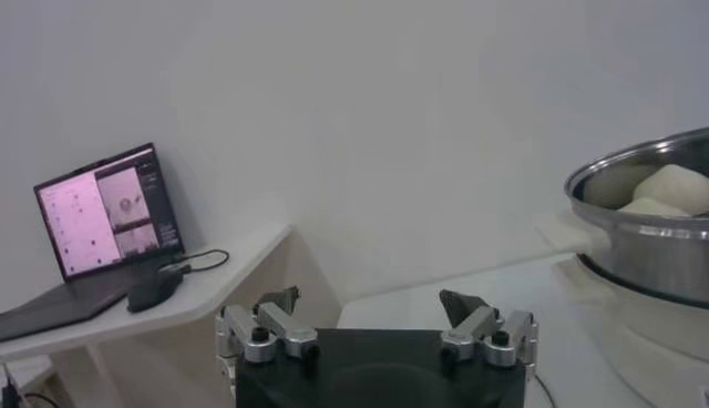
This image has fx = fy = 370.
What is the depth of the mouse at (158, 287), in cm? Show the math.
Actual size ≈ 8.9 cm
Edge pixels: (129, 302), (183, 275)
Size in the image = √((183 − 129)² + (302 − 275)²) = 60 px
Distance from the camera = focal length × actual size / size in the image = 370 × 8.9 / 60 = 54.9 cm
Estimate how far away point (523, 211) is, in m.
0.696
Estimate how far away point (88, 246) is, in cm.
82.8
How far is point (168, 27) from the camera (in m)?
0.719
